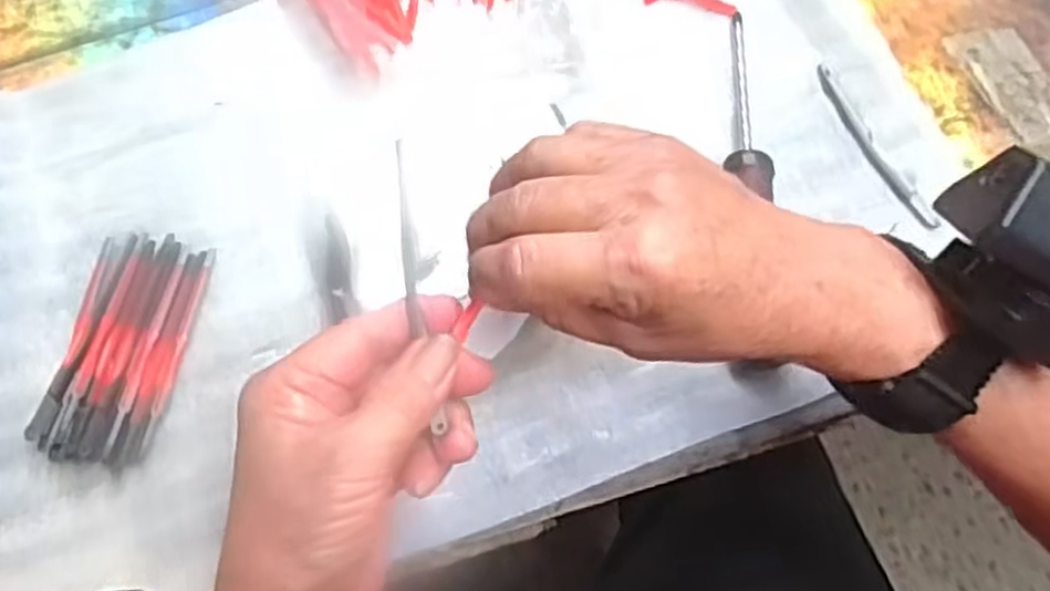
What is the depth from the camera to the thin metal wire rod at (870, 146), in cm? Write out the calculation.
Edges: (816, 69), (932, 230)
Real span parallel to the image plane: about 10.6 cm
Span in pixels = sqrt((932 - 816)^2 + (230 - 69)^2) = 198 px
Focal length: about 830 px
Depth = focal length * real span / span in pixels = 830 * 10.6 / 198 = 44.4 cm
